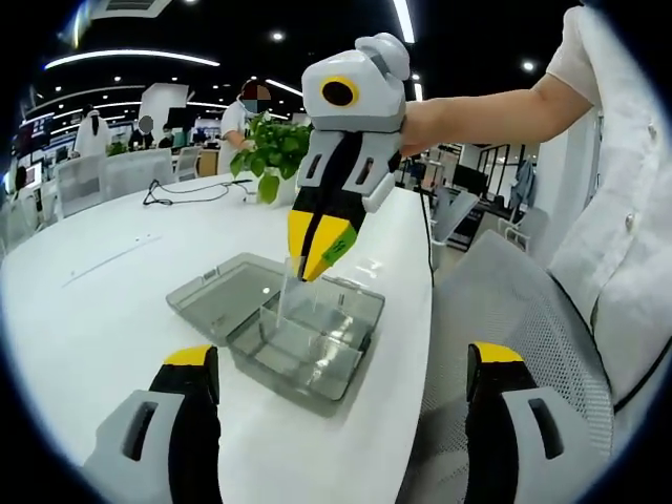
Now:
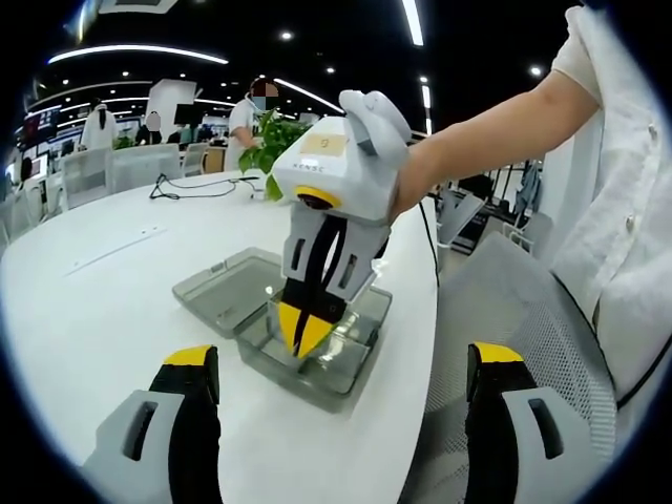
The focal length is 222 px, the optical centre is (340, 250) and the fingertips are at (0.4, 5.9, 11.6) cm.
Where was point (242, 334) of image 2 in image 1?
[235, 342]
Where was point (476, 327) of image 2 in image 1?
[471, 328]
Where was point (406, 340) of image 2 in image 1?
[400, 343]
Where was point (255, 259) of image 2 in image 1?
[248, 265]
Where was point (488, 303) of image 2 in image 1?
[484, 304]
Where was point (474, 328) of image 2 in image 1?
[469, 329]
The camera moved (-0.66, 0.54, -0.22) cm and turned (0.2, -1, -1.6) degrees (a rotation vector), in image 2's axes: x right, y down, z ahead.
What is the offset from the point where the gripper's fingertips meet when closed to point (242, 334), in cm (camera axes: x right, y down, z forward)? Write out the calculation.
Match in image 1: (235, 342)
Lens distortion: too large to triangulate
Estimated depth ≈ 18.5 cm
Right of the camera ≈ -9.4 cm
Down from the camera ≈ 8.0 cm
From the fingertips = (right, down, depth) - fingertips = (-9.4, 8.0, 18.5) - (0.4, 5.9, 11.6) = (-9.8, 2.1, 6.9) cm
If I closed now, would that point be between the fingertips? no
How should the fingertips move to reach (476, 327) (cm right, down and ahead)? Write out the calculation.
Match in image 1: (471, 328)
Lens distortion: too large to triangulate
Estimated depth ≈ 24.4 cm
Right of the camera ≈ 18.2 cm
Down from the camera ≈ 10.2 cm
From the fingertips = (right, down, depth) - fingertips = (18.2, 10.2, 24.4) - (0.4, 5.9, 11.6) = (17.8, 4.3, 12.8) cm
If I closed now, would that point be between the fingertips? no
